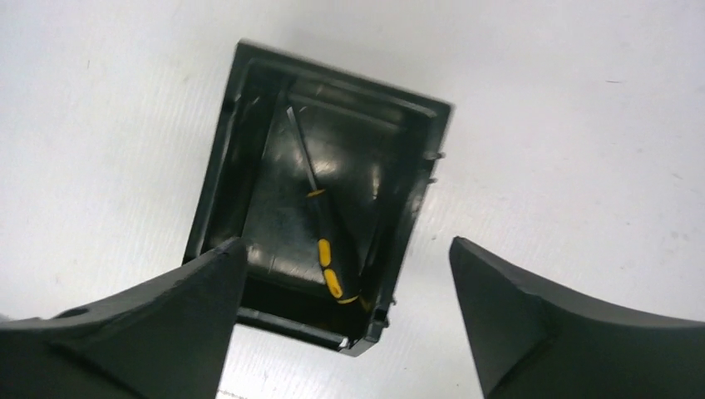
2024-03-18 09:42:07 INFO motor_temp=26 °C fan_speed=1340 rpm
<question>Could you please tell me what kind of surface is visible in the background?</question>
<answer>A scuffed white surface</answer>
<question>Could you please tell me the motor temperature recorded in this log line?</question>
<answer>26 °C</answer>
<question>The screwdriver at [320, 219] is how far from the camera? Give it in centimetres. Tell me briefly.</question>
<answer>Roughly 26.1 centimetres.</answer>
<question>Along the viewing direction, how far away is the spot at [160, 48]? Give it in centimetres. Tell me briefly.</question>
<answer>25.5 centimetres, roughly.</answer>
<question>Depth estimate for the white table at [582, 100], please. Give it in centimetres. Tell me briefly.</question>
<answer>Around 26.8 centimetres.</answer>
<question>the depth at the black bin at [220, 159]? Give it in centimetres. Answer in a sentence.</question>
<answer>I'd estimate 19.6 centimetres.</answer>
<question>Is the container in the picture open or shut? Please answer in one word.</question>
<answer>Open</answer>
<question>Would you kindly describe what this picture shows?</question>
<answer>A screwdriver with a black and yellow handle lies in a black bin, with two dark gripper fingers at the lower edge of the view.</answer>
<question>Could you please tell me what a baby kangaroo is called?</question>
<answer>A baby kangaroo is called a joey.</answer>
